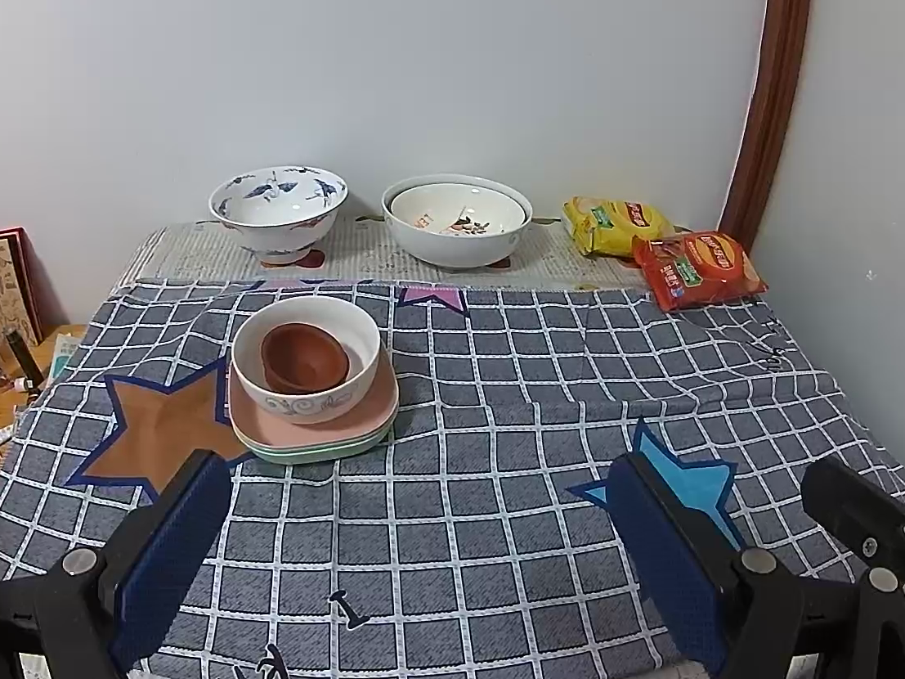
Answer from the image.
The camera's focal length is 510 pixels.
The distance from the camera to the plain white bowl at column 342, row 320 is 0.439 metres.
Judging by eye, the pink plate is 0.408 metres from the camera.
The blue-patterned bowl at column 274, row 198 lies at a distance from the small brown bowl at column 306, row 361 of about 0.355 metres.
The camera depth at the small brown bowl at column 306, row 361 is 0.425 metres.
